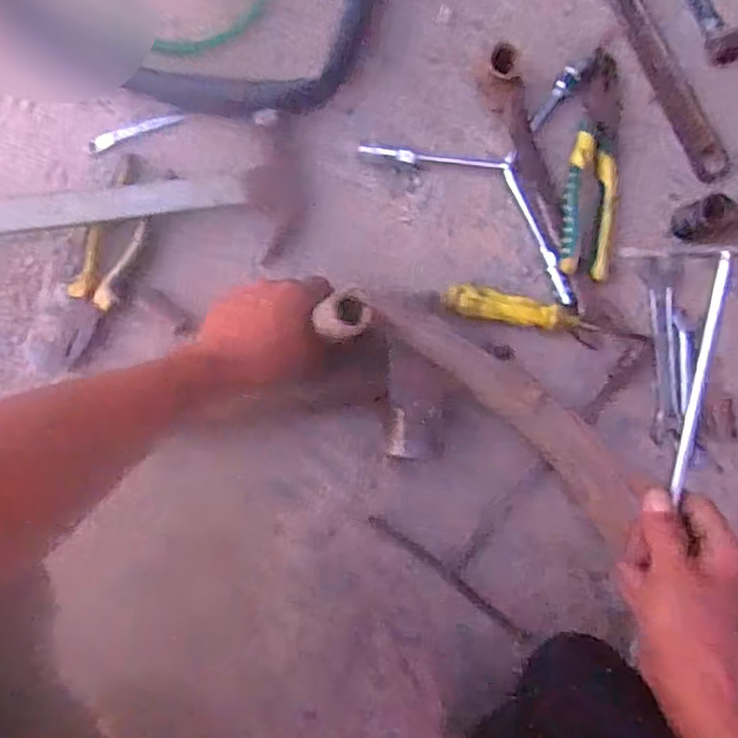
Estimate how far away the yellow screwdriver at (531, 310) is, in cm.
55.6
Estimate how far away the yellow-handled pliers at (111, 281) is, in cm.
54.9
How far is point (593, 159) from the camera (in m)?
0.54
